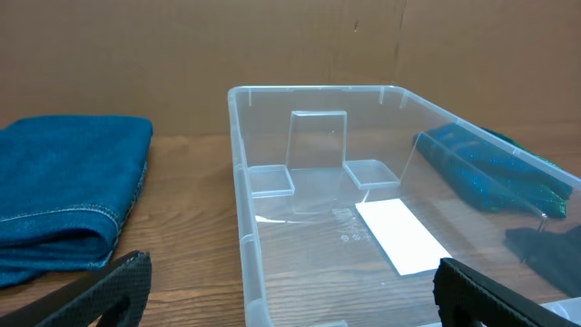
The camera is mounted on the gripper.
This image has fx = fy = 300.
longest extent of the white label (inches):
4.6
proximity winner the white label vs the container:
white label
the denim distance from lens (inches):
15.1
